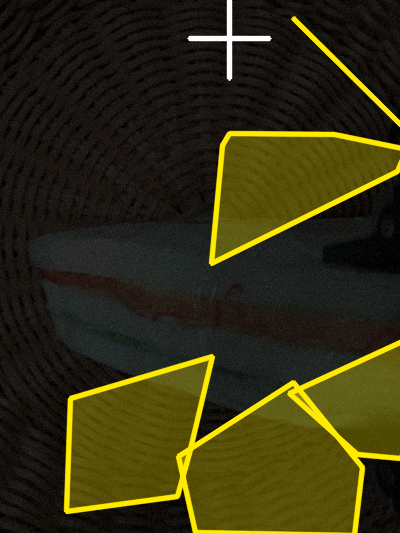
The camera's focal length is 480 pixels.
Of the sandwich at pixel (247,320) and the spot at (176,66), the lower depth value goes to the sandwich at pixel (247,320).
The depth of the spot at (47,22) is 20.2cm.
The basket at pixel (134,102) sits 20.8cm from the camera.
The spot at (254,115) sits 21.6cm from the camera.
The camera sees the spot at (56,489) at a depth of 19.1cm.
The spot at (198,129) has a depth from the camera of 21.3cm.
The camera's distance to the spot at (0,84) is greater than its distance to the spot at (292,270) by 5.7cm.
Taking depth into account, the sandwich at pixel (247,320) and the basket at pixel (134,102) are 11.4cm apart.
